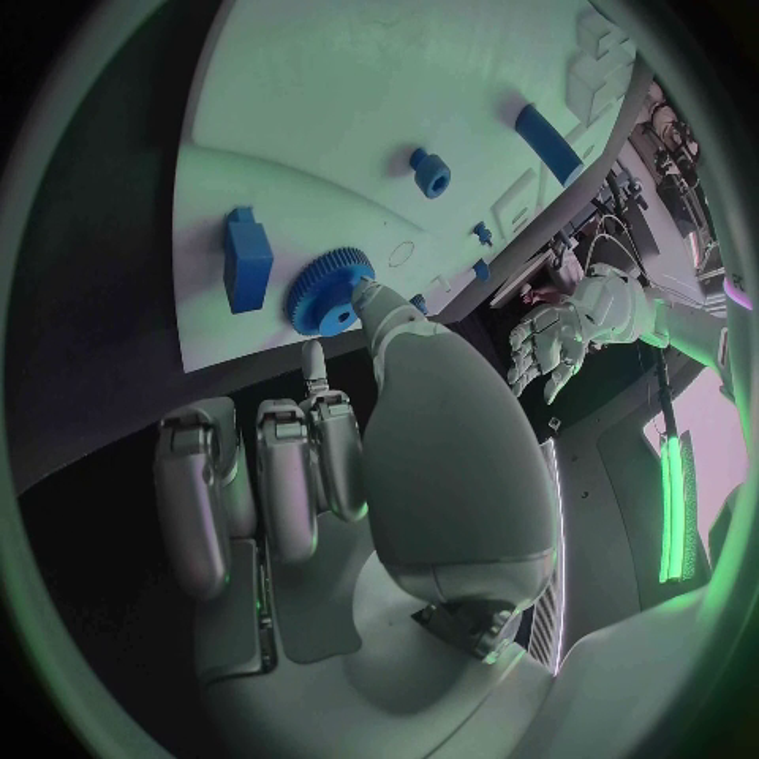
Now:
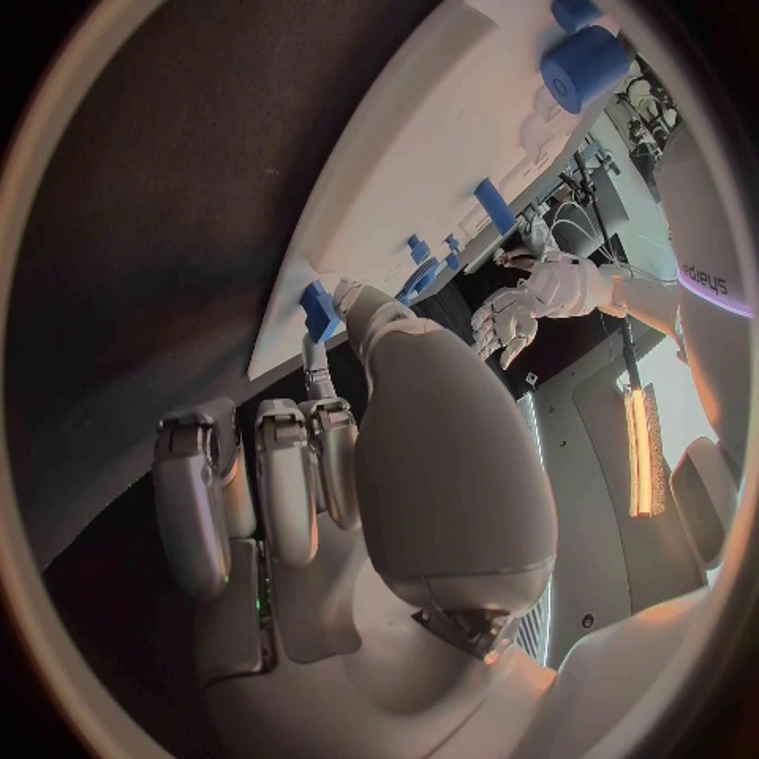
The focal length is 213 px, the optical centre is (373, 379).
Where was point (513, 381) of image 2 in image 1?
[535, 425]
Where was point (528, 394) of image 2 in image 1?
[551, 440]
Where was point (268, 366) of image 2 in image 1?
[222, 341]
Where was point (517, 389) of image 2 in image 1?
[539, 433]
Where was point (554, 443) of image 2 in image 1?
[575, 494]
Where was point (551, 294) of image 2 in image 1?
[604, 311]
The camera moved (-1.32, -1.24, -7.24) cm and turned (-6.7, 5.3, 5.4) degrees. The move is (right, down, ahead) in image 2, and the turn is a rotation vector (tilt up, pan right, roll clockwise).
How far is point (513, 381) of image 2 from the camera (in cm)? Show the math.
Same point in image 1: (535, 425)
Lens distortion: too large to triangulate
Depth ≈ 272.3 cm
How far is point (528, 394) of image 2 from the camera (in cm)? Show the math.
Same point in image 1: (551, 440)
Lens distortion: too large to triangulate
Depth ≈ 258.2 cm
